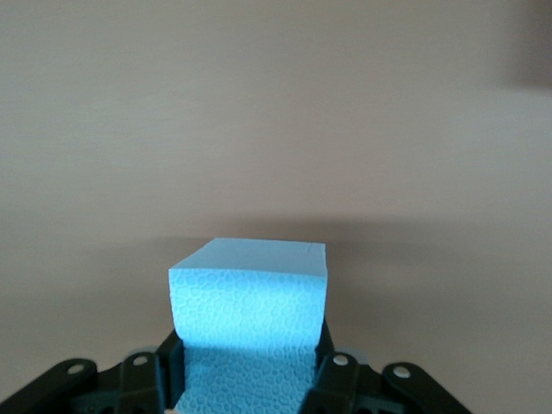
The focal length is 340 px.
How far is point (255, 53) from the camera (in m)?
0.223
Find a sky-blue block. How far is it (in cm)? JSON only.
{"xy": [247, 297], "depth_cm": 12.5}
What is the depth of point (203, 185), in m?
0.230
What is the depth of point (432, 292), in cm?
24.8
